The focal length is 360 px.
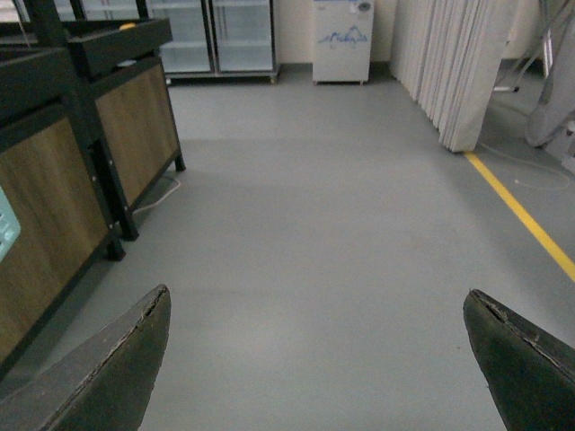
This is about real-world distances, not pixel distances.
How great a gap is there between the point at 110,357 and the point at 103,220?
1327 mm

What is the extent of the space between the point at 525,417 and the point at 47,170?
116.7cm

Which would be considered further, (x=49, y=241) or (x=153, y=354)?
(x=49, y=241)

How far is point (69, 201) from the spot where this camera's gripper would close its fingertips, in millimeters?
1177

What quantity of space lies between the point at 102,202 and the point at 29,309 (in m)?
0.441

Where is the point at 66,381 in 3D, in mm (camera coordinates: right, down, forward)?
(-40, 29, 64)

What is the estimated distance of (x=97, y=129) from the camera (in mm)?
1182

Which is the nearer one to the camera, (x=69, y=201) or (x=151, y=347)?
(x=151, y=347)

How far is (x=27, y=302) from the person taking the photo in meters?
0.903

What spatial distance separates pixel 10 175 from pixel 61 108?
28.0cm

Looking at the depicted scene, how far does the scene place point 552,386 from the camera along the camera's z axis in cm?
7.0

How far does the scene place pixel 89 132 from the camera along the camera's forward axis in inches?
44.97

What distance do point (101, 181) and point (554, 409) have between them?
1.389 m

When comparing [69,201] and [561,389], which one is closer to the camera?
[561,389]

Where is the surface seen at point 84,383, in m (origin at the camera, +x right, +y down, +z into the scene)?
(-0.037, 0.030, 0.064)

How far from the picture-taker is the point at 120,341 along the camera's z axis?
2.94 inches

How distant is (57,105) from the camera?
1023mm

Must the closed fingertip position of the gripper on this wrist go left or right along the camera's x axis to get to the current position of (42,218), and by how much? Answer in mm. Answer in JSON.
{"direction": "left", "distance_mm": 673}

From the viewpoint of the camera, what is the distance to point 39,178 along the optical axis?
3.118 ft

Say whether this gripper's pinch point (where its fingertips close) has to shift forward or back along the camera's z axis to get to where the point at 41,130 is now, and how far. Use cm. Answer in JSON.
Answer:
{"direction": "forward", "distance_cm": 86.4}

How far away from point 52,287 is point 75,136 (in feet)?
1.502

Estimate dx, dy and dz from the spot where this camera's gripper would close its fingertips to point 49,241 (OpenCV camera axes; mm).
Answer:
(-670, 39, 886)

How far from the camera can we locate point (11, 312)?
0.852 metres

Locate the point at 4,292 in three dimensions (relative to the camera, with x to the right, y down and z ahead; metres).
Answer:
(-0.667, 0.171, 0.835)

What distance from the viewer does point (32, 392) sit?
0.062 m
